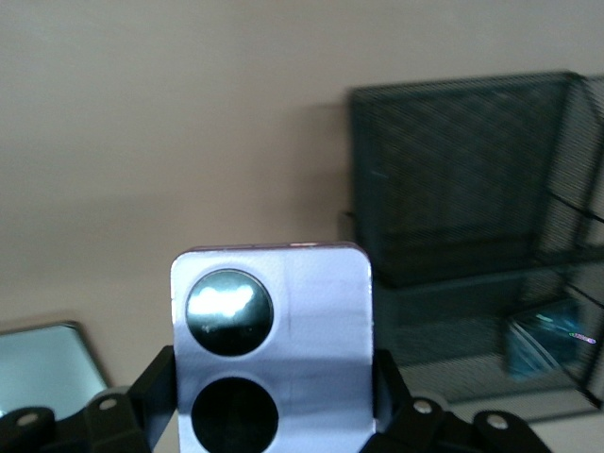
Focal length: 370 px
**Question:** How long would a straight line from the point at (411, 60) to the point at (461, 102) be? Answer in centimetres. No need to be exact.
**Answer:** Around 7 cm

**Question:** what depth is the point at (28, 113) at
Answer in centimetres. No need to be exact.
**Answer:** Around 35 cm

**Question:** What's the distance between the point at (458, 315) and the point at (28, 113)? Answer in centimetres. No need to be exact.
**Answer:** Around 55 cm

